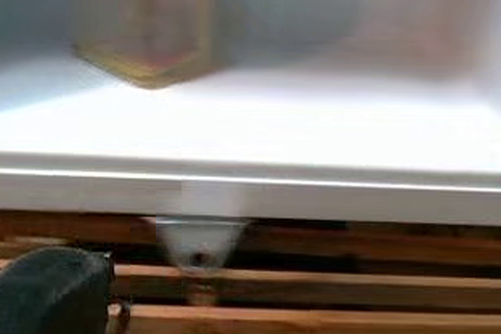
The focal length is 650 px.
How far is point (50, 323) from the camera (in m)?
0.07
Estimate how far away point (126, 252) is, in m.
0.34
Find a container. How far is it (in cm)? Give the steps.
Pixel: (142, 10)
Endpoints: (74, 12), (214, 12)
Size in pixels = 214 - 74 = 140 px
Real size: about 8.2 cm
Distance = focal length * real size / size in pixels = 650 * 8.2 / 140 = 38.1 cm
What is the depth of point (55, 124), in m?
0.34
